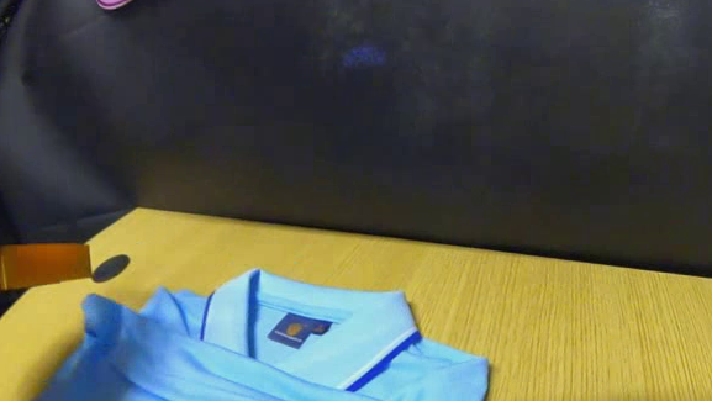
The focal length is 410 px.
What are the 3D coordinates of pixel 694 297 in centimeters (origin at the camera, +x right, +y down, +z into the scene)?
(24.3, 7.5, 20.1)

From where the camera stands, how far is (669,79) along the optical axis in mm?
198

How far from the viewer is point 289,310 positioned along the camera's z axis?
0.965ft

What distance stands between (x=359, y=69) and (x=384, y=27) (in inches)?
1.66

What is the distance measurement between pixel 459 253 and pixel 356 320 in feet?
0.376

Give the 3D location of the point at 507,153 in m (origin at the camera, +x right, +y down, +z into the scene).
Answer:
(0.110, -0.042, 0.277)

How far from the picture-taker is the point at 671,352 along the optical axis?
6.48 inches

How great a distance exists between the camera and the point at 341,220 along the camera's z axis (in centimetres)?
37.5

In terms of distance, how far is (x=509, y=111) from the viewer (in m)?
0.264

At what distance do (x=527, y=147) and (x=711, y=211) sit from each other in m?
0.161

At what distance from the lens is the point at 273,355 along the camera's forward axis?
25.3 cm

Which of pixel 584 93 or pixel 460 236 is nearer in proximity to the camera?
pixel 584 93

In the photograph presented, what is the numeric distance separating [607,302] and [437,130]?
0.633 ft

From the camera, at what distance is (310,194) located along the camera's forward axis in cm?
37.7

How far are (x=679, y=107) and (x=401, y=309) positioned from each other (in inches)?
10.05

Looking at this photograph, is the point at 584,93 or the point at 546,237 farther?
the point at 546,237

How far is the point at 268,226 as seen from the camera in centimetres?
41.8

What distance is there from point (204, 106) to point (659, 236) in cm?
44.6

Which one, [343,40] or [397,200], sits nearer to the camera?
[343,40]

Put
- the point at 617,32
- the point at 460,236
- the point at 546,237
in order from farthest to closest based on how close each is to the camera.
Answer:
the point at 460,236, the point at 546,237, the point at 617,32

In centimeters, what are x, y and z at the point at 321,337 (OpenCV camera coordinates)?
(-2.8, 10.2, 25.4)

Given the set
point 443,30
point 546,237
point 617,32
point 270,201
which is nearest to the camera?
point 617,32

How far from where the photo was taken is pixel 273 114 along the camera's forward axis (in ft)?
1.156
